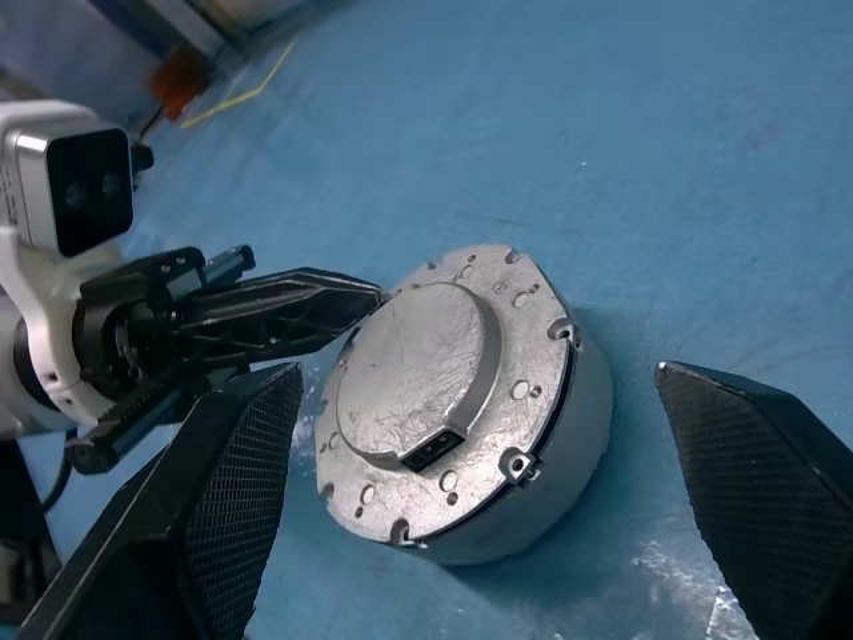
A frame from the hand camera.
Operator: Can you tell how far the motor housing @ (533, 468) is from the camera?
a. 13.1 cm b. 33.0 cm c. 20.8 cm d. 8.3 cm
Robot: a.
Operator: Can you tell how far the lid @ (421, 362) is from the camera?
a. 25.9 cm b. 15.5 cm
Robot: b.
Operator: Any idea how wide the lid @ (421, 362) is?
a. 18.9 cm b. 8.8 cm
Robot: b.
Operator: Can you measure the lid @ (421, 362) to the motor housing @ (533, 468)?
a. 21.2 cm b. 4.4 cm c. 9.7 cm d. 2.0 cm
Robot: b.
